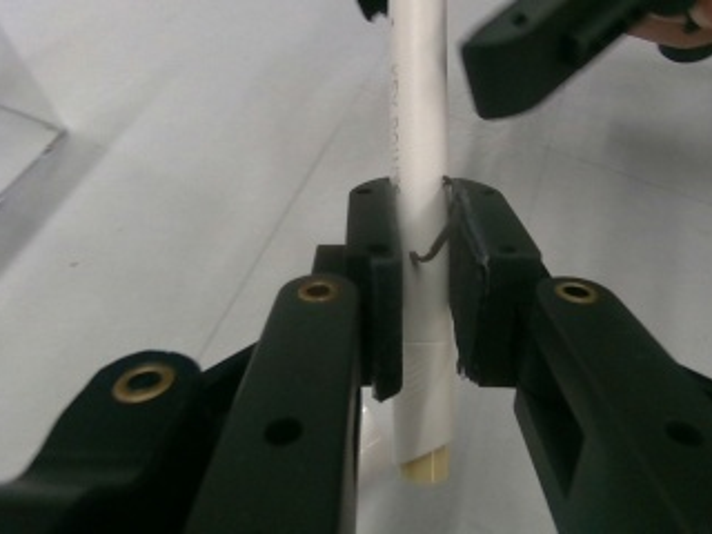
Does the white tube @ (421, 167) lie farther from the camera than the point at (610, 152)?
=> nope
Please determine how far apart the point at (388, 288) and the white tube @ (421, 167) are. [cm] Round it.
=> approximately 3cm
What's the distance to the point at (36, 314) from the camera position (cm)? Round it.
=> approximately 17cm
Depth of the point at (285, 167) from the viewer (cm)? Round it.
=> approximately 21cm
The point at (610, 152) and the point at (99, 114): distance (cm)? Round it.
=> approximately 23cm
